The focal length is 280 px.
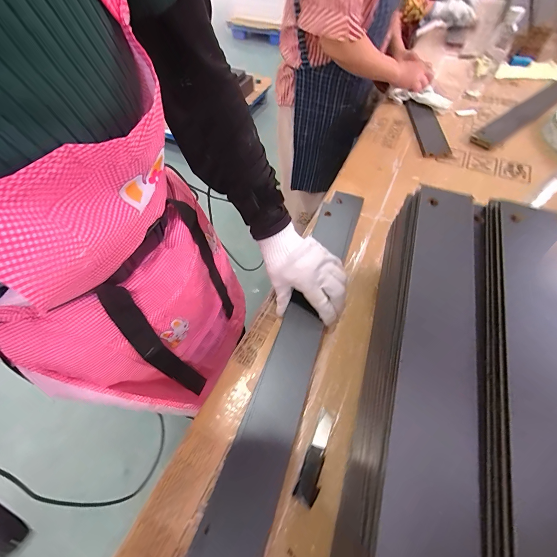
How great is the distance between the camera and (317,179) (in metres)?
1.063

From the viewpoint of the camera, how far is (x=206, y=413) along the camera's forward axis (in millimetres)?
373

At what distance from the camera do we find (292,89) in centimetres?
83.3

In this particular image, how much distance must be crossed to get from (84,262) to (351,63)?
756mm

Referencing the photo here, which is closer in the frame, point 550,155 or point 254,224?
point 254,224

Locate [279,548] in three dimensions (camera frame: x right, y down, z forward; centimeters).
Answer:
(0.1, 28.6, 30.1)

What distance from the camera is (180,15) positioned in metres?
0.236

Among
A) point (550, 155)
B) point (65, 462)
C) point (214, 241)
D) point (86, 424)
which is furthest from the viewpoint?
point (86, 424)

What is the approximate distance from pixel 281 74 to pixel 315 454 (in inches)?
38.03

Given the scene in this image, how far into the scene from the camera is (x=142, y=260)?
13.05 inches

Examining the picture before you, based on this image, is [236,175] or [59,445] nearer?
[236,175]

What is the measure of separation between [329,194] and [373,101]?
935 mm

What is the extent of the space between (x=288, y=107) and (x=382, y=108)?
0.911 feet

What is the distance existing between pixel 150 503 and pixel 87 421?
953mm

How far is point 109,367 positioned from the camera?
0.356 meters

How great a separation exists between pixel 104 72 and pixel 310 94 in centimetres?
76.6

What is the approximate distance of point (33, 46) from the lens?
6.38 inches

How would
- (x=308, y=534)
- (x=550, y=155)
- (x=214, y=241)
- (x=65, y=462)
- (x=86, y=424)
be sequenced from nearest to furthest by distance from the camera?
(x=308, y=534), (x=214, y=241), (x=550, y=155), (x=65, y=462), (x=86, y=424)

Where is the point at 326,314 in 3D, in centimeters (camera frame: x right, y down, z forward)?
(7.0, 5.2, 41.3)

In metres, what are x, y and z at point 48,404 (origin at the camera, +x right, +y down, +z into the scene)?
(-0.846, 0.461, 1.043)

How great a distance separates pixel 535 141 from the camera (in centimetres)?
63.0

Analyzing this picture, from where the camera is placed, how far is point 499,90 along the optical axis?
29.42 inches

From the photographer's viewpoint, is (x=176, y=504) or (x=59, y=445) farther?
(x=59, y=445)
